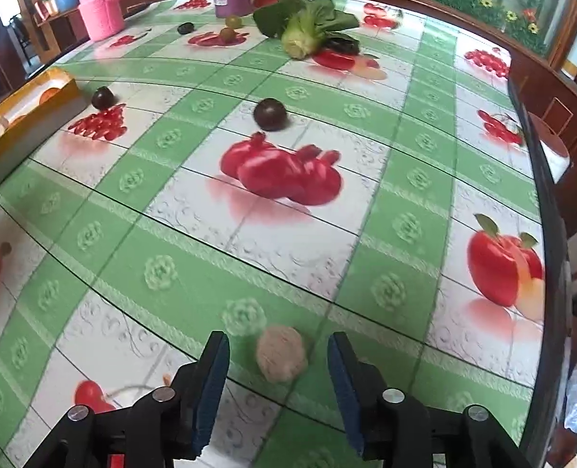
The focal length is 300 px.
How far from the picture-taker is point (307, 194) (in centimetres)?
19.2

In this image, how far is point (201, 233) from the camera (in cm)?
17.4

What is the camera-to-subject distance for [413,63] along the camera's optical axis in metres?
0.323

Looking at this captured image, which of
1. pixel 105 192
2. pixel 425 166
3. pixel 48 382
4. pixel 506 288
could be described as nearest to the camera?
pixel 48 382

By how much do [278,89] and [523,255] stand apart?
259mm

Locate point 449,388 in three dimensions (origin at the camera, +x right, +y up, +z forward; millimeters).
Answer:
(91, -82, 129)

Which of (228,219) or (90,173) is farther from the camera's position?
(90,173)

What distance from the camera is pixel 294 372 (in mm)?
133

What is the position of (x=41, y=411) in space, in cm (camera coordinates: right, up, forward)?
(-15.1, -10.4, 10.6)

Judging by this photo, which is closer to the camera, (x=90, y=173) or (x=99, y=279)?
(x=99, y=279)

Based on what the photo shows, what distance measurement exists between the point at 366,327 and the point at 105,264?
162 mm

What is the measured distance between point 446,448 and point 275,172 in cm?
18.5

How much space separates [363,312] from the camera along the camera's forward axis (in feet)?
0.499

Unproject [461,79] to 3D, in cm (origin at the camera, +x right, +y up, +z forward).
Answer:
(24.1, 22.0, 31.7)

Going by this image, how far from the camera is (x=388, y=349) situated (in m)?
0.142

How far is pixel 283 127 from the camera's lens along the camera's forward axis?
0.228m

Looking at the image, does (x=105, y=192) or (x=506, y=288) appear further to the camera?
(x=105, y=192)

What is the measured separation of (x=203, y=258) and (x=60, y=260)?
110 mm

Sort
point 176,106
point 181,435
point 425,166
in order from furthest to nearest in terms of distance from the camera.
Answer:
point 176,106, point 425,166, point 181,435

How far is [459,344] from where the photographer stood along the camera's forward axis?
142 millimetres

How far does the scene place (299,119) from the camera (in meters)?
0.234

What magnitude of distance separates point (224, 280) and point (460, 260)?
0.150 metres

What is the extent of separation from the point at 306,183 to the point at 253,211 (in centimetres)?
4.2
